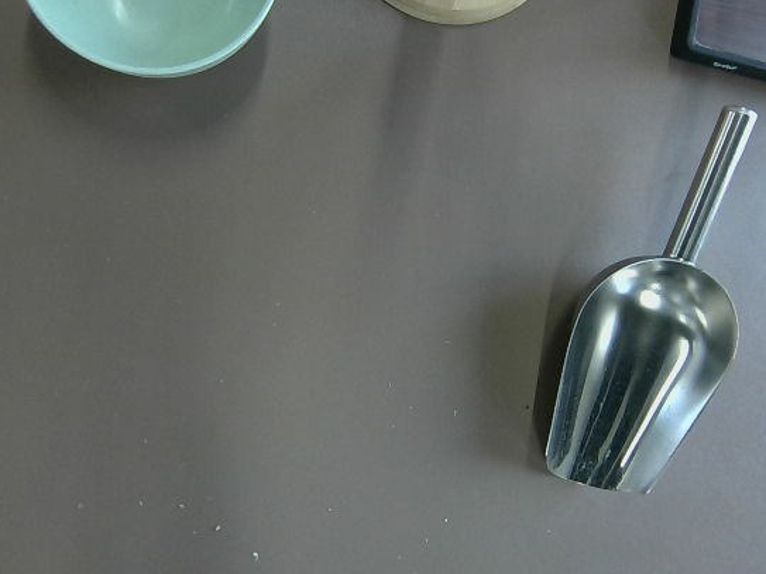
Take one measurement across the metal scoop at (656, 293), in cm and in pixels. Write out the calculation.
Real size ≈ 8.4 cm
Opposite edges: (612, 269), (737, 338)
Size in the image = √((737 - 612)² + (338 - 269)²) = 143 px
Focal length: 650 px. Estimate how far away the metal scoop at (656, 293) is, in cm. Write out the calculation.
Distance from the camera = focal length × real size / size in the image = 650 × 8.4 / 143 = 38.2 cm
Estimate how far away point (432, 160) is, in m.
0.403
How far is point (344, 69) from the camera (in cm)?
39.9
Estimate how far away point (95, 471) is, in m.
0.367
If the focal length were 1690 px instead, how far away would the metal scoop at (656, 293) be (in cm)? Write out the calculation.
Distance from the camera = focal length × real size / size in the image = 1690 × 8.4 / 143 = 99.3 cm
